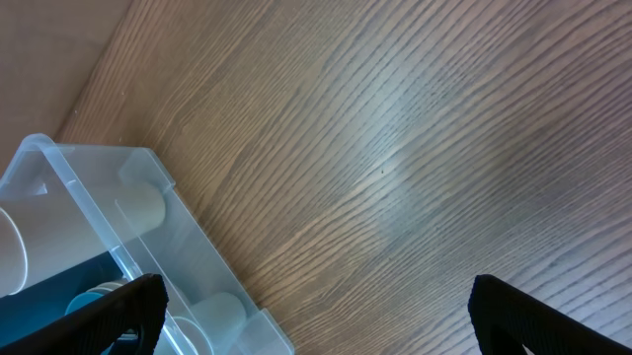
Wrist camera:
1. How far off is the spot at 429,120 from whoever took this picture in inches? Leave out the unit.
12.1
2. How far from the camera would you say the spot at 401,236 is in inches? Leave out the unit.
13.1
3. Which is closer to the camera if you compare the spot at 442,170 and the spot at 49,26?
spot at 442,170
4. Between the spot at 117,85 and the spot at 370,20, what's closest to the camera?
spot at 370,20
